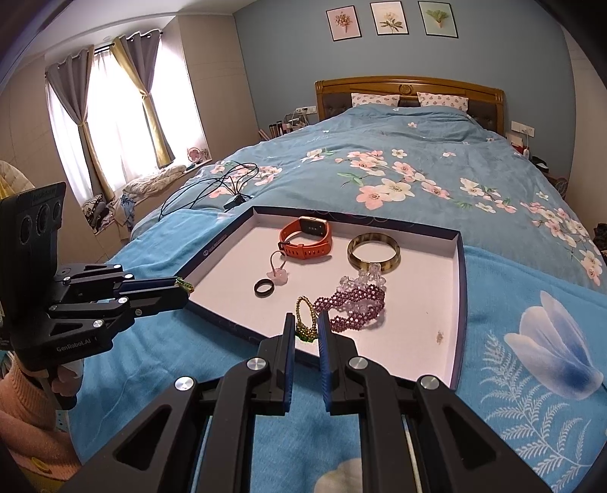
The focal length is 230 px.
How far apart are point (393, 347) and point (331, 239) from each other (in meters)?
0.156

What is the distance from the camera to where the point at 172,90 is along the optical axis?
172.0 centimetres

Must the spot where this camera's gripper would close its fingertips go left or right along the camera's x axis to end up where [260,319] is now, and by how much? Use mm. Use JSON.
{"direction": "left", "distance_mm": 45}

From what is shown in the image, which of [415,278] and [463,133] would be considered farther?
[463,133]

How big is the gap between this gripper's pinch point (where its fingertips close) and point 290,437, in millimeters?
90

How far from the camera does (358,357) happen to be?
0.269 ft

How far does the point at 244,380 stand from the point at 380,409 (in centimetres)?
4.5

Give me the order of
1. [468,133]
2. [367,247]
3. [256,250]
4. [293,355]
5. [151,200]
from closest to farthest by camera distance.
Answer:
[293,355], [367,247], [256,250], [468,133], [151,200]

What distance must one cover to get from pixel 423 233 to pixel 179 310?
1.005ft

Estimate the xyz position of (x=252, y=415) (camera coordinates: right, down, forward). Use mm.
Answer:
(-17, 49, 61)

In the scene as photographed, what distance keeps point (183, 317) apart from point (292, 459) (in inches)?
7.61

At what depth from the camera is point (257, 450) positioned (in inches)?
4.99

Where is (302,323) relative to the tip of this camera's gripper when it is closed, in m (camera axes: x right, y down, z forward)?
(-0.003, -0.001, 0.004)

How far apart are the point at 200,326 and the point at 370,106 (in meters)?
2.012

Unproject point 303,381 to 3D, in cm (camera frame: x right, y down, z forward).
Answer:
(-0.1, 9.4, 16.8)

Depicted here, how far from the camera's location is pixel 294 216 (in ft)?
1.077

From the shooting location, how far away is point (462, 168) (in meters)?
0.687

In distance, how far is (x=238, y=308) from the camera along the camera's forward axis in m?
0.238

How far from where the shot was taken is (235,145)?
2.425 m

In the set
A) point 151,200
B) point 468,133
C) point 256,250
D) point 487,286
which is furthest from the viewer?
point 151,200

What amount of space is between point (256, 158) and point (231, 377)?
1191mm

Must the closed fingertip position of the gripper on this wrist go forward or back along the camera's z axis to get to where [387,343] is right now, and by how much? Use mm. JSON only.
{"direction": "forward", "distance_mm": 50}

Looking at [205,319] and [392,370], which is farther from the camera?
[205,319]

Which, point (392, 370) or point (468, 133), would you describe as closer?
point (392, 370)

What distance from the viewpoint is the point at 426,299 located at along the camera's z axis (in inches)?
8.07

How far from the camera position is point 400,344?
0.176 m

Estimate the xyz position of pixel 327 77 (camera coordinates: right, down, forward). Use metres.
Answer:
(0.226, -1.877, 1.798)
